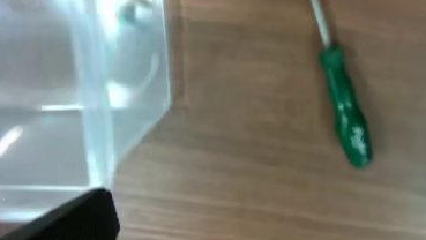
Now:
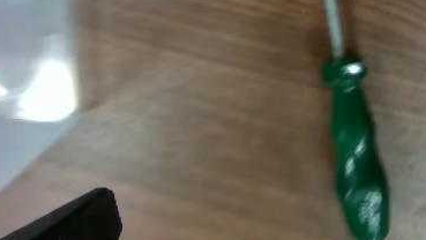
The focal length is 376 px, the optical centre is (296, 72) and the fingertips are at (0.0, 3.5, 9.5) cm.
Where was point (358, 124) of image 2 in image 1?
[344, 87]
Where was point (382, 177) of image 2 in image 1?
[364, 121]
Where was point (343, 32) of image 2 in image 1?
[329, 32]
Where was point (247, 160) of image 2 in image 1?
[277, 124]
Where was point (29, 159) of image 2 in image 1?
[137, 139]
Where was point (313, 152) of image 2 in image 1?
[319, 113]
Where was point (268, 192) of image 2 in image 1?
[293, 144]
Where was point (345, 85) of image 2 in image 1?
[333, 63]
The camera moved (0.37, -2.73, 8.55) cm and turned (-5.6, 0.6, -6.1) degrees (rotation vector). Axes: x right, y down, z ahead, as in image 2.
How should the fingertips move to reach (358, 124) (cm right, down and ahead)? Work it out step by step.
Same point in image 1: (344, 87)
Lens distortion: small
With the camera's turn undone = (344, 87) rotated by (5.6, -0.6, 6.1) degrees = (340, 55)
Shift in y = 55 − 124 = -69 px
Pixels from centre = 55 − 72 = -17 px
Depth = (focal length × move down − pixels from centre × move ahead) ÷ shift = (376 × (-2.73) − (-17) × 8.55) ÷ (-69) = (-1026.48 − (-145.35)) ÷ (-69) = -881.13 ÷ (-69) = 12.8 cm
Right of the camera = (x − centre x) × depth ÷ focal length = (358 − 296) × 12.8 ÷ 376 = 2.1 cm
Down from the camera = (y − centre y) × depth ÷ focal length = (124 − 72) × 12.8 ÷ 376 = 1.8 cm
From the fingertips = (right, down, depth) − fingertips = (2.1, 1.8, 12.8) − (0.0, 3.5, 9.5) = (2.1, -1.7, 3.3) cm
Is that point where the fingertips would close? no
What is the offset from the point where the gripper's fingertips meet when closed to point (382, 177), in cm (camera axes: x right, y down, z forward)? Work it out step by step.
Same point in image 1: (364, 121)
Lens distortion: small
With the camera's turn undone = (364, 121) rotated by (5.6, -0.6, 6.1) degrees = (356, 91)
Shift in y = 91 − 177 = -86 px
Pixels from centre = 91 − 72 = 19 px
Depth = (focal length × move down − pixels from centre × move ahead) ÷ shift = (376 × (-2.73) − 19 × 8.55) ÷ (-86) = (-1026.48 − 162.45) ÷ (-86) = -1188.93 ÷ (-86) = 13.8 cm
Right of the camera = (x − centre x) × depth ÷ focal length = (382 − 296) × 13.8 ÷ 376 = 3.2 cm
Down from the camera = (y − centre y) × depth ÷ focal length = (177 − 72) × 13.8 ÷ 376 = 3.9 cm
From the fingertips = (right, down, depth) − fingertips = (3.2, 3.9, 13.8) − (0.0, 3.5, 9.5) = (3.2, 0.4, 4.3) cm
Is that point where the fingertips would close? no
